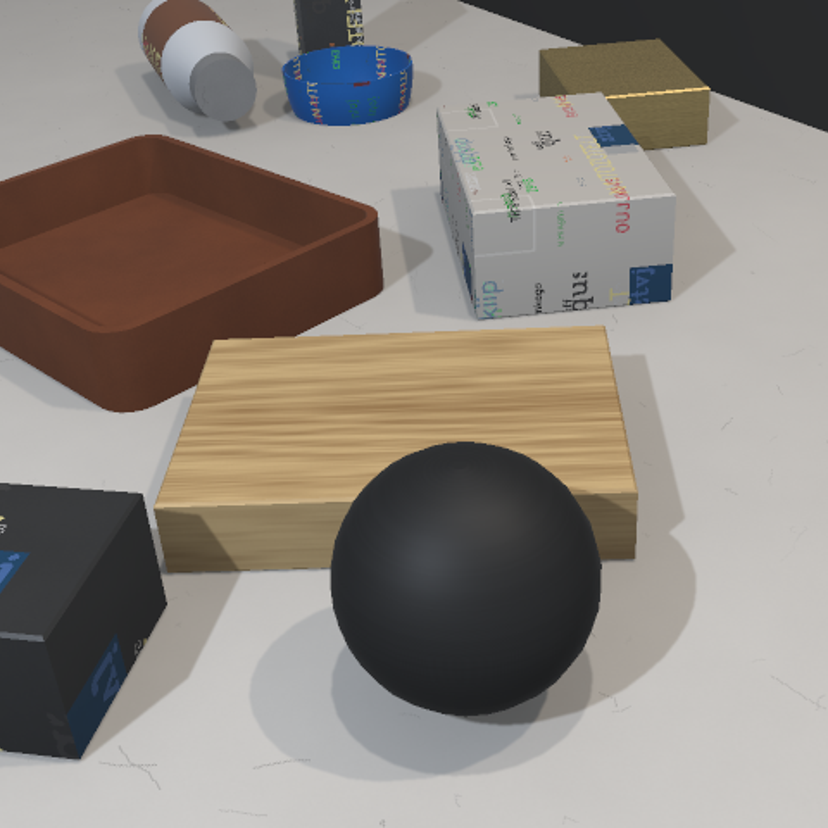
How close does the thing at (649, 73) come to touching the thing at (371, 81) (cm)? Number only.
6
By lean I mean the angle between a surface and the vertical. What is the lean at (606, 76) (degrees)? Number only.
90
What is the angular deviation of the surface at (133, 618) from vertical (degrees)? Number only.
0
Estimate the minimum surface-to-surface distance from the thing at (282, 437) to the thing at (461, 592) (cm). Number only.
1
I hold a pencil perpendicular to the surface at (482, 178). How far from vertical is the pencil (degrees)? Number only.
0
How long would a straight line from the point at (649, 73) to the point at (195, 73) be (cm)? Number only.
21
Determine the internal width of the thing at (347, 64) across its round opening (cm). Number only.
6
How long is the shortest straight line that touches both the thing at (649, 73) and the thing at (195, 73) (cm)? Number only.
14
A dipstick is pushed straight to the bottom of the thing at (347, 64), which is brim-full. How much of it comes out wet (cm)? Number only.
2
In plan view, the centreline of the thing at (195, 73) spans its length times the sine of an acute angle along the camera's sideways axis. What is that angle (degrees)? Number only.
18
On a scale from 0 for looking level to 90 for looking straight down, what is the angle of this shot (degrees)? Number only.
32
